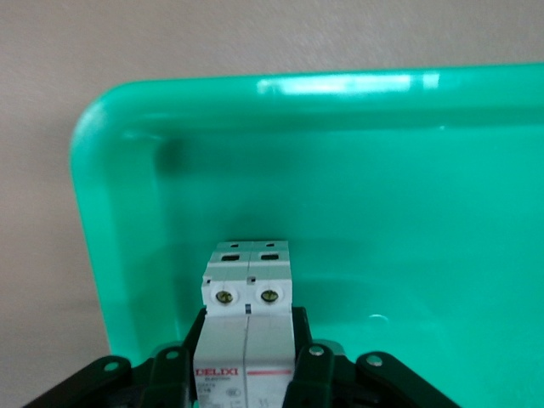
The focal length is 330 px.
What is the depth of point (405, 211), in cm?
16.4
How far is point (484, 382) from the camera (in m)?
0.195
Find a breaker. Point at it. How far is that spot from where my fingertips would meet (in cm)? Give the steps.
Where the fingertips would meet: at (252, 325), depth ≈ 16.4 cm
Breaker: at (244, 353), depth ≈ 11.9 cm
Forward = object depth - fingertip depth = 11.9 - 16.4 = -4.5 cm
Right of the fingertips ≈ 0.0 cm
Down from the fingertips ≈ -0.6 cm
Distance = √(forward² + right² + down²) = √((-4.5)² + 0.0² + (-0.6)²) = 4.5 cm
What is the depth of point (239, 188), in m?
0.163
